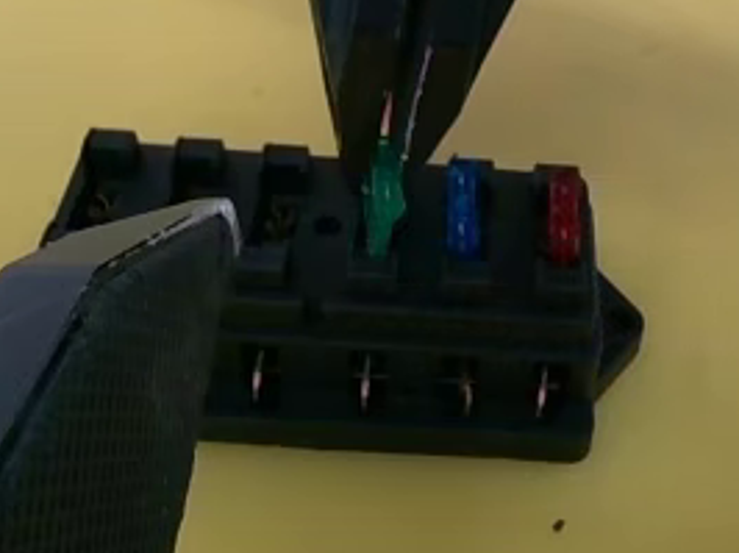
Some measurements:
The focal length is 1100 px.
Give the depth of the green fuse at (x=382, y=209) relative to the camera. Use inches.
In camera coordinates, the green fuse at (x=382, y=209) has a depth of 7.1 in.

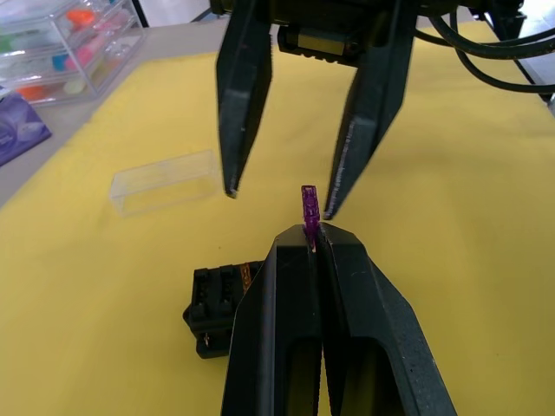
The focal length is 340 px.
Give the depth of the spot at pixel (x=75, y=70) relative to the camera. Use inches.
In camera coordinates, the spot at pixel (x=75, y=70) has a depth of 19.9 in.

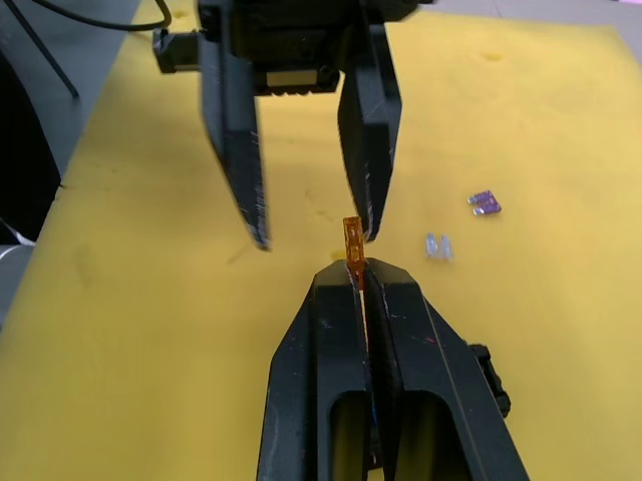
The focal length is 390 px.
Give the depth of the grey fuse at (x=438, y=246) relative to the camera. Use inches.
In camera coordinates, the grey fuse at (x=438, y=246) has a depth of 10.2 in.

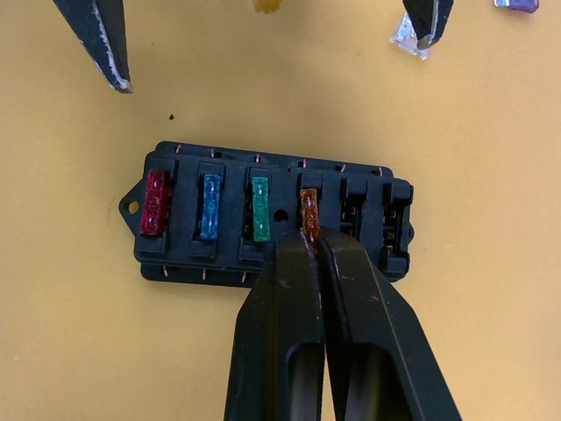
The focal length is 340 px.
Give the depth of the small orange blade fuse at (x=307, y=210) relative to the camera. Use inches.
In camera coordinates, the small orange blade fuse at (x=307, y=210) has a depth of 4.3 in.

